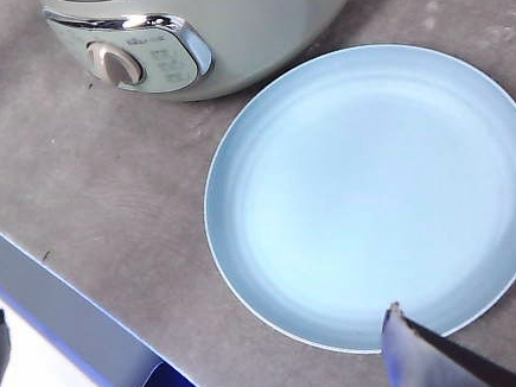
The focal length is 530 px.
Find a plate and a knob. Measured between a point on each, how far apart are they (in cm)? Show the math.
Plate: at (376, 179), depth ≈ 34.6 cm
Knob: at (113, 64), depth ≈ 35.1 cm
Difference across the image ≈ 18.7 cm
Depth difference = 35.1 − 34.6 = 0.5 cm
Distance = √(difference across the image² + depth difference²) = √(18.7² + 0.5²) = 18.7 cm
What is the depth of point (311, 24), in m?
0.36
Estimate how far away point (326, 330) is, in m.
0.33
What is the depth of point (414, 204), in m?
0.33
